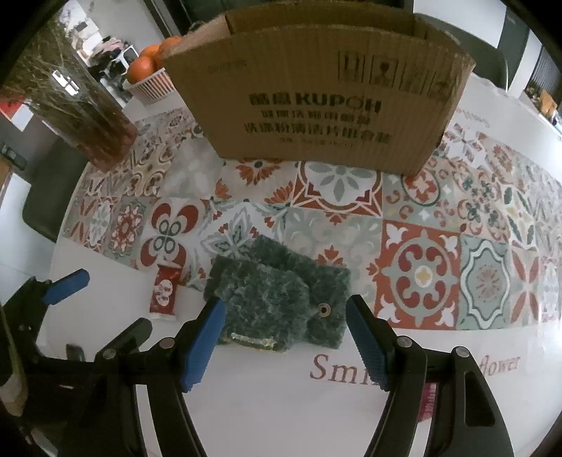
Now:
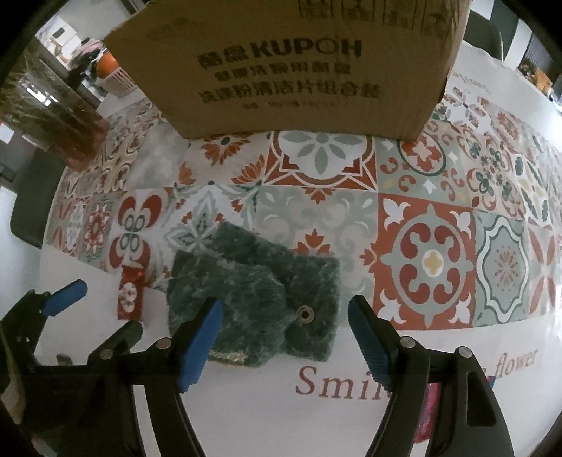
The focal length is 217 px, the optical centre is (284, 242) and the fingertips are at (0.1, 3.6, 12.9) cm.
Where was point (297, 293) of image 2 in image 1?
[318, 293]
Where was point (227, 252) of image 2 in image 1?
[263, 259]
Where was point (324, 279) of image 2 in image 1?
[339, 284]
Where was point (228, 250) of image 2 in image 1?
[263, 258]
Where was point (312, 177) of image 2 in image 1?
[331, 203]
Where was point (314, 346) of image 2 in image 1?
[329, 335]
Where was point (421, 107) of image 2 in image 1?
[423, 150]
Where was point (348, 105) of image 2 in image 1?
[365, 147]
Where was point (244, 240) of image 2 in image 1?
[277, 251]
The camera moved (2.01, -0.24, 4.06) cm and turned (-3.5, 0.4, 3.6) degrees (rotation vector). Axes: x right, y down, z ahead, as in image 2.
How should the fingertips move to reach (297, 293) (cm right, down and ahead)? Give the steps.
In image 1: (318, 293)
Lens distortion: small
With the camera's turn undone = (318, 293) rotated by (3.5, -0.4, -3.6) degrees = (319, 277)
Parallax in x = 319 - 297 = 22 px
Pixels from centre = 319 - 284 = 35 px
Depth = (focal length · move right - pixels from centre · move ahead) / parallax = (217 · 2.01 - 35 · 4.06) / 22 = (436.17 - 142.1) / 22 = 294.07 / 22 = 13.4 cm
Right of the camera = (x - centre x) · depth / focal length = (297 - 284) · 13.4 / 217 = 0.8 cm
Down from the camera = (y - centre y) · depth / focal length = (293 - 242) · 13.4 / 217 = 3.1 cm
From the fingertips = (right, down, depth) - fingertips = (0.8, 3.1, 13.4) - (0.1, 3.6, 12.9) = (0.7, -0.5, 0.5) cm
Between the fingers? maybe
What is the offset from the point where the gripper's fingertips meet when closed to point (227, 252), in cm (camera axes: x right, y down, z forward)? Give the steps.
In image 1: (263, 259)
Lens distortion: small
With the camera's turn undone = (263, 259) rotated by (3.5, -0.4, -3.6) degrees = (262, 247)
Parallax in x = 262 - 227 = 35 px
Pixels from centre = 262 - 284 = -22 px
Depth = (focal length · move right - pixels from centre · move ahead) / parallax = (217 · 2.01 - (-22) · 4.06) / 35 = (436.17 - (-89.32)) / 35 = 525.49 / 35 = 15.0 cm
Right of the camera = (x - centre x) · depth / focal length = (227 - 284) · 15.0 / 217 = -3.9 cm
Down from the camera = (y - centre y) · depth / focal length = (252 - 242) · 15.0 / 217 = 0.7 cm
From the fingertips = (right, down, depth) - fingertips = (-3.9, 0.7, 15.0) - (0.1, 3.6, 12.9) = (-4.0, -2.9, 2.1) cm
Between the fingers? no
